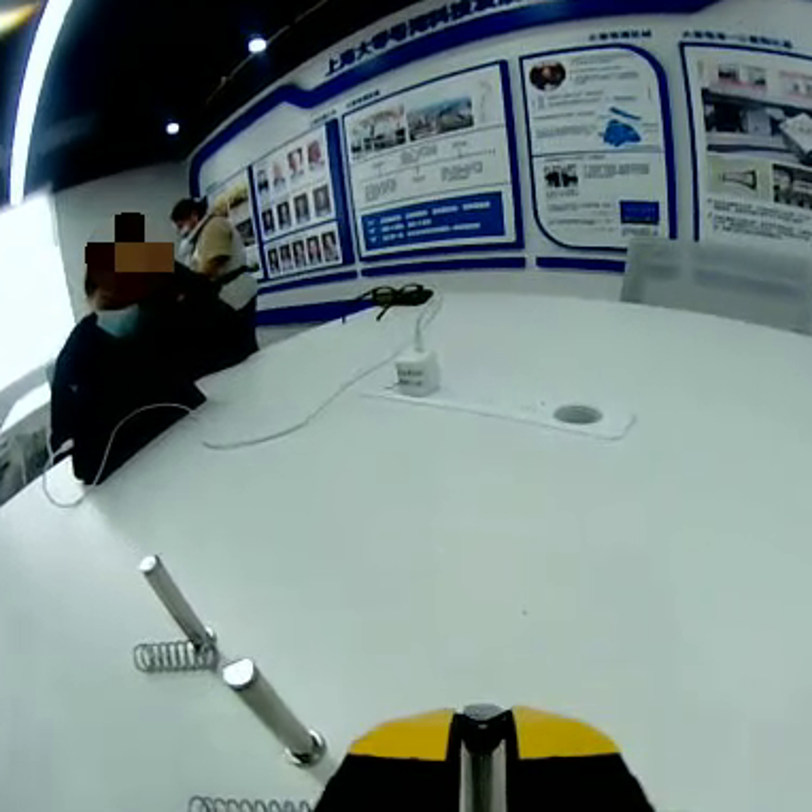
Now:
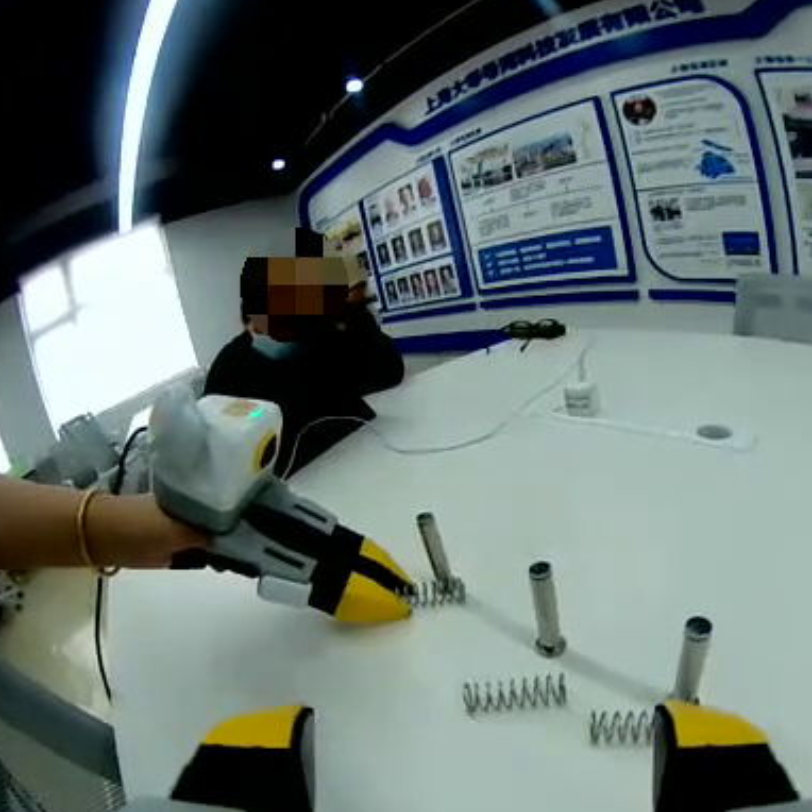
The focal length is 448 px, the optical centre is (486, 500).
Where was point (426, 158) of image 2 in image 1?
[320, 120]
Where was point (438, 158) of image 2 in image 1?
[332, 120]
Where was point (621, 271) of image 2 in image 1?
[508, 237]
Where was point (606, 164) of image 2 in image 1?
[504, 129]
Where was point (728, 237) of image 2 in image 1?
[625, 205]
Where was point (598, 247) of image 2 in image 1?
[486, 213]
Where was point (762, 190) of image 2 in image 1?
[667, 160]
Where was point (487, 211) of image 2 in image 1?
[376, 175]
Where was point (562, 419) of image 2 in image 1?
[393, 400]
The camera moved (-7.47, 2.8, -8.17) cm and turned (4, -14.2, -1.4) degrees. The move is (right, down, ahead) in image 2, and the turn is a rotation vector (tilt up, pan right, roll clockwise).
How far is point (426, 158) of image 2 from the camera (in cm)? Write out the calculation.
Same point in image 1: (320, 120)
Lens distortion: too large to triangulate
Depth ≈ 249.0 cm
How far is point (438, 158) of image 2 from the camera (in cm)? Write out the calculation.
Same point in image 1: (332, 120)
Lens distortion: too large to triangulate
Depth ≈ 242.3 cm
